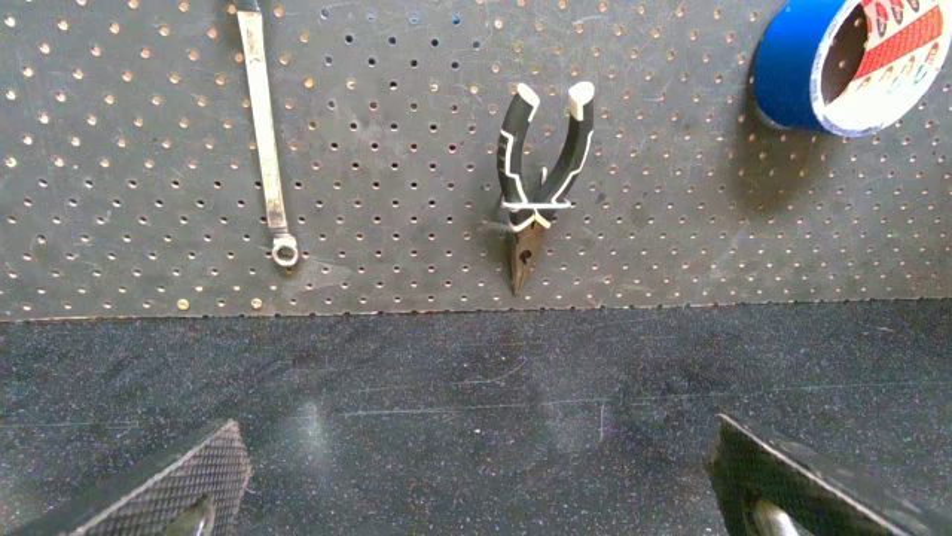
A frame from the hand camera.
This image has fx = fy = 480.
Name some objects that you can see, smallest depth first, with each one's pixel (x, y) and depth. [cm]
1. blue tape roll: [793, 51], 29.8 cm
2. black pliers: [531, 206], 31.3 cm
3. metal wrench: [284, 246], 33.9 cm

